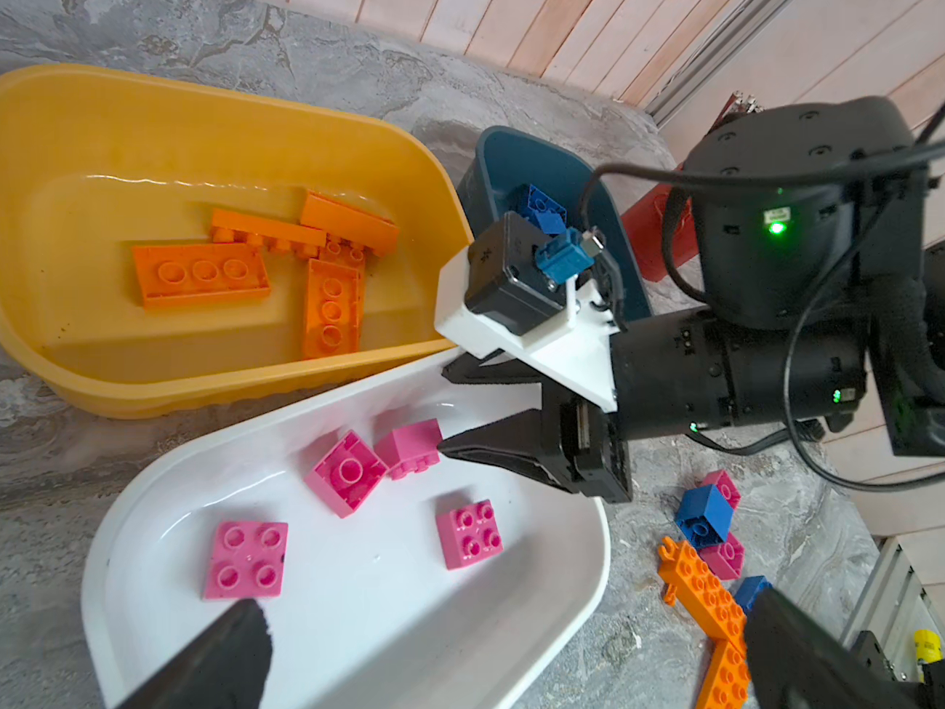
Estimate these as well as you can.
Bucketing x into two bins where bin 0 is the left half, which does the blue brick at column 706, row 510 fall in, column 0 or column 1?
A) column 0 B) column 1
B
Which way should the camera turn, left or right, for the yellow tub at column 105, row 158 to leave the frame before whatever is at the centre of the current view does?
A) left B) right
B
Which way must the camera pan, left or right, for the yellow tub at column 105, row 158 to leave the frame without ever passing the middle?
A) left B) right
B
